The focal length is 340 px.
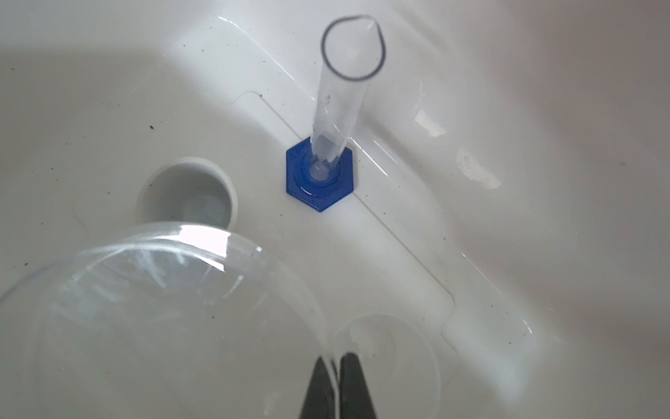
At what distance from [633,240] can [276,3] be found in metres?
0.171

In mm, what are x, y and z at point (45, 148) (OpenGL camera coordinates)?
(-159, 32, -183)

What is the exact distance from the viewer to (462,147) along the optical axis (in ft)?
0.452

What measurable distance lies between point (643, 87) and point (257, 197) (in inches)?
6.55

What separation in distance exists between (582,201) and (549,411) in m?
0.117

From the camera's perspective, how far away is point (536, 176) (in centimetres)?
12.0

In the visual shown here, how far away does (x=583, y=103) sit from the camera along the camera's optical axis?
0.293 ft

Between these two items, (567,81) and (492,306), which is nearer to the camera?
(567,81)

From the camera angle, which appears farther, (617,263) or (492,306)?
(492,306)

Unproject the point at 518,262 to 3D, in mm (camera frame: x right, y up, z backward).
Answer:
(91, -24, -170)

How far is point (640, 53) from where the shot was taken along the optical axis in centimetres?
7.3

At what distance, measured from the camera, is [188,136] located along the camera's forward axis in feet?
0.634

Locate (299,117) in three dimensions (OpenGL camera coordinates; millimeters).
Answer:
(-22, 53, -199)

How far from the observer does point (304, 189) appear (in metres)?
0.191

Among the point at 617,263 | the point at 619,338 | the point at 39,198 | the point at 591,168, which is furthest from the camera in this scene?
the point at 39,198

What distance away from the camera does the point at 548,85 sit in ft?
0.303

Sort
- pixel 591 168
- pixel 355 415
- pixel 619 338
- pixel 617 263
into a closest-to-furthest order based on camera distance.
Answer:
pixel 355 415 → pixel 591 168 → pixel 617 263 → pixel 619 338

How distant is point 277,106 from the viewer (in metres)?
0.199

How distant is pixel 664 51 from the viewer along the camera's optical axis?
70 mm

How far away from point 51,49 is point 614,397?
11.37 inches

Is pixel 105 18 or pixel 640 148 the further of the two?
pixel 105 18

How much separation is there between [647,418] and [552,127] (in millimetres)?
121

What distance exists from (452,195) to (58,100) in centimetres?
20.6
